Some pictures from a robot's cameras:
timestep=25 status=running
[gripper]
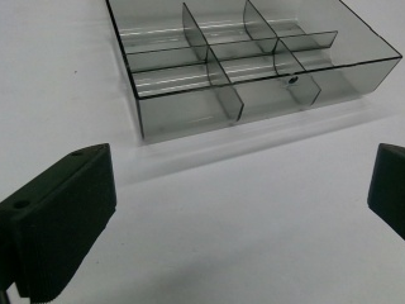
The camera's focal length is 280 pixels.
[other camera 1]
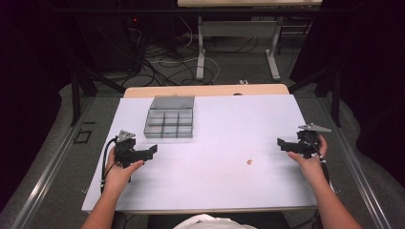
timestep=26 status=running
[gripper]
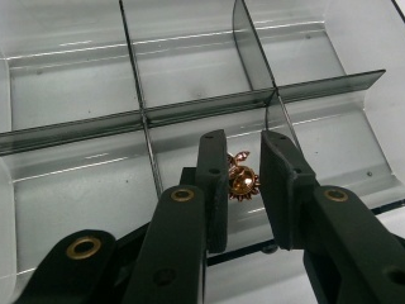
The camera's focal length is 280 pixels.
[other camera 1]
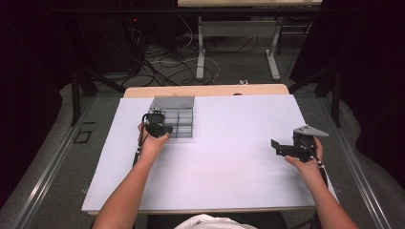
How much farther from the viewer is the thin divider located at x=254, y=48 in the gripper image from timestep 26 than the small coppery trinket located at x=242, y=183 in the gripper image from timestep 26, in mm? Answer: 27
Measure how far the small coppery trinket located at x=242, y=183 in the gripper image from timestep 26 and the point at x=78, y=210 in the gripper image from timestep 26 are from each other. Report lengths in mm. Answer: 70
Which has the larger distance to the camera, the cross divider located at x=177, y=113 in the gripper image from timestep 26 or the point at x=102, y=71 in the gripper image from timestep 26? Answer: point at x=102, y=71 in the gripper image from timestep 26
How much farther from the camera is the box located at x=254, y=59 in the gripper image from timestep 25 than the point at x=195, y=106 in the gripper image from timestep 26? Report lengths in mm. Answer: 101
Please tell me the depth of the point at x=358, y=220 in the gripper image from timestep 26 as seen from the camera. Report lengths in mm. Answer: 61
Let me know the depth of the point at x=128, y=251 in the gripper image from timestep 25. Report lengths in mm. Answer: 139
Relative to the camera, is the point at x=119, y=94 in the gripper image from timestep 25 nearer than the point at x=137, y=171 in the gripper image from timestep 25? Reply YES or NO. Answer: NO.
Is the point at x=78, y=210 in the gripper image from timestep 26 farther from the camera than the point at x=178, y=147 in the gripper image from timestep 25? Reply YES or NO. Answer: NO.
